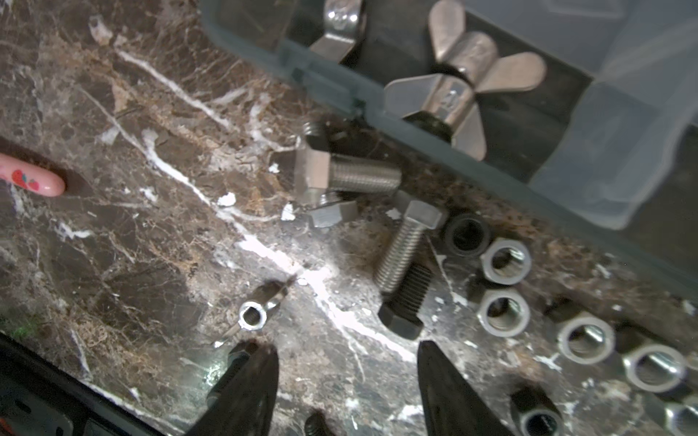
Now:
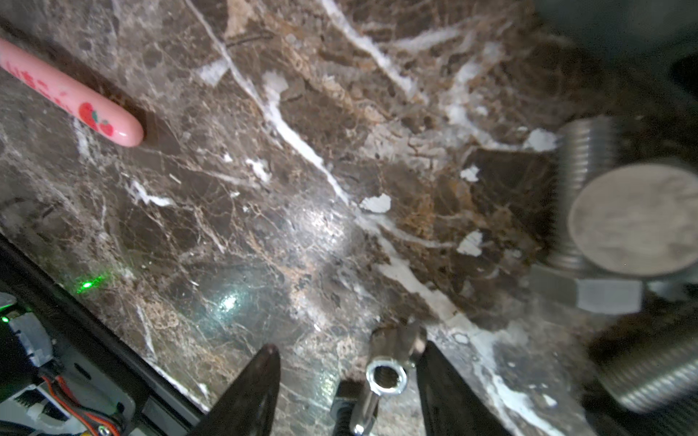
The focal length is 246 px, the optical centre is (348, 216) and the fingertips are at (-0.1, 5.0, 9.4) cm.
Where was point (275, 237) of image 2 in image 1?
[167, 240]
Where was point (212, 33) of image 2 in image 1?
[105, 111]
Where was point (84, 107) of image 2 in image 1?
[16, 173]
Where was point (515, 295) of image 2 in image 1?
[322, 241]
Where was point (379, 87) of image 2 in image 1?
[211, 127]
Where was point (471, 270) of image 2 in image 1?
[293, 230]
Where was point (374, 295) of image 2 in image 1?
[241, 266]
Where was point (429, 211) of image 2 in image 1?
[258, 197]
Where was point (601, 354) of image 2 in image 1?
[374, 265]
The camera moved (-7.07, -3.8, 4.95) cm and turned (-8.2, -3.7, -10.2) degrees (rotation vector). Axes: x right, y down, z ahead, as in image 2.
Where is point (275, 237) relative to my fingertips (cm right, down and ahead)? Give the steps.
Same point in image 1: (167, 240)
Lens distortion: small
Without the rotation = (167, 240) rotated by (8.2, 3.7, 10.2) degrees = (191, 175)
Disparity in x = 191 - 275 = -84 px
Pixels from centre = 191 - 348 = -157 px
Depth = (focal length * move right - pixels from centre * move ahead) / disparity = (246 * (-7.07) - (-157) * 4.95) / (-84) = (-1739.22 - (-777.15)) / (-84) = -962.07 / (-84) = 11.5 cm
Right of the camera = (x - centre x) * depth / focal length = (275 - 348) * 11.5 / 246 = -3.4 cm
Down from the camera = (y - centre y) * depth / focal length = (237 - 216) * 11.5 / 246 = 1.0 cm
Offset = (right, down, depth) - fingertips = (-3.4, 1.0, 11.5) - (-0.1, 5.0, 9.4) = (-3.3, -4.0, 2.1) cm
Would the fingertips close on that exact spot? no
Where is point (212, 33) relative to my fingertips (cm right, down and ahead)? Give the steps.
Same point in image 1: (105, 111)
Lens distortion: small
Without the rotation = (105, 111) rotated by (8.2, 3.7, 10.2) degrees = (141, 32)
Disparity in x = 141 - 212 = -71 px
Pixels from centre = 141 - 348 = -207 px
Depth = (focal length * move right - pixels from centre * move ahead) / disparity = (246 * (-7.07) - (-207) * 4.95) / (-71) = (-1739.22 - (-1024.65)) / (-71) = -714.57 / (-71) = 10.1 cm
Right of the camera ~ -5.6 cm
Down from the camera ~ -7.1 cm
Offset = (right, down, depth) - fingertips = (-5.6, -7.1, 10.1) - (-0.1, 5.0, 9.4) = (-5.5, -12.1, 0.7) cm
Would the fingertips close on that exact spot? no
